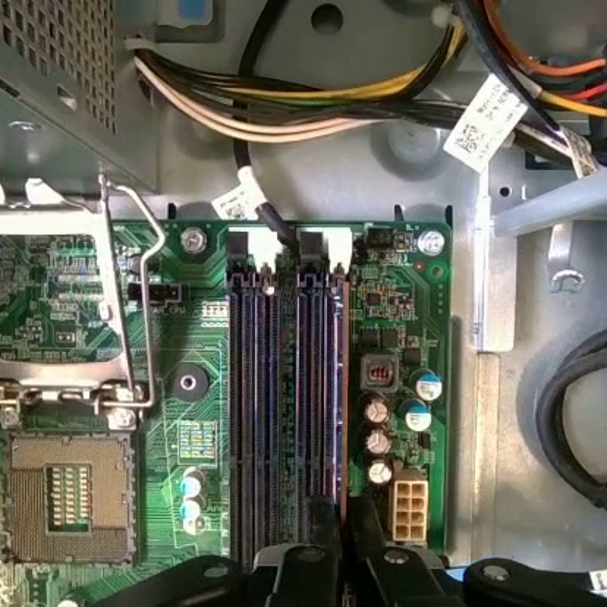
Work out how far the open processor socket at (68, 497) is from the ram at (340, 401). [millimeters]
My estimate is 91 millimeters.
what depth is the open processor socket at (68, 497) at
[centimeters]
Its depth is about 18.0 centimeters.
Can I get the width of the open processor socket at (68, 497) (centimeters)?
Something like 4.0 centimeters.
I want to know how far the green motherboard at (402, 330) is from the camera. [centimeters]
I'd say 17.7 centimeters.
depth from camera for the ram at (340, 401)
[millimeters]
It's roughly 165 millimeters from the lens.
